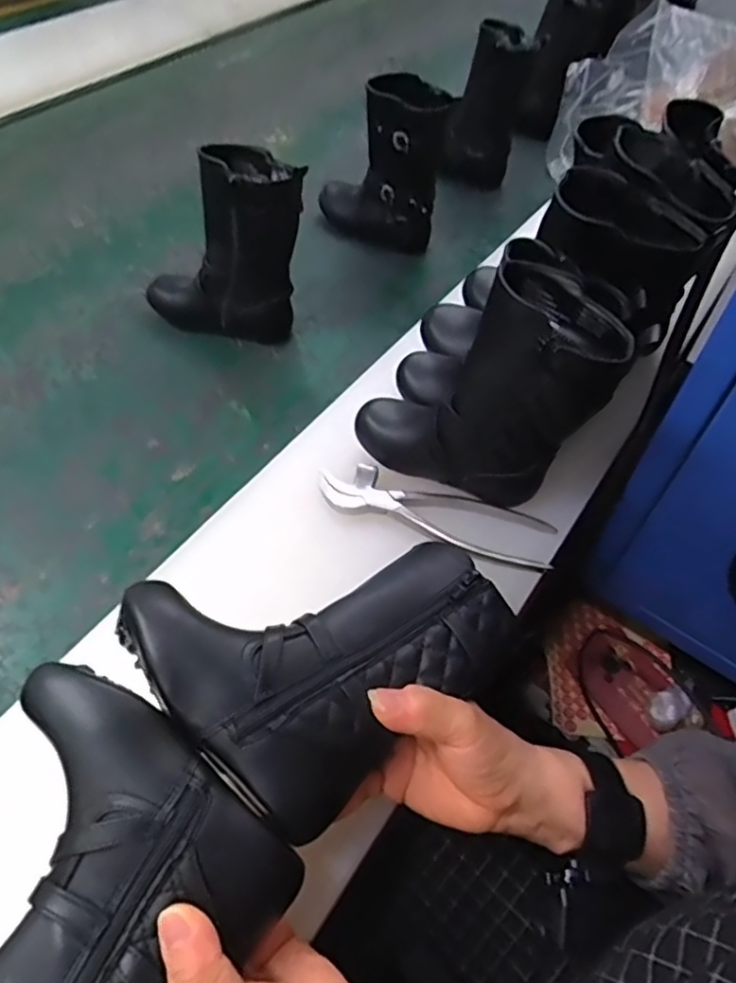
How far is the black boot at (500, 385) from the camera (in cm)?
45.4
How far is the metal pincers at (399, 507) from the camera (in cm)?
49.4
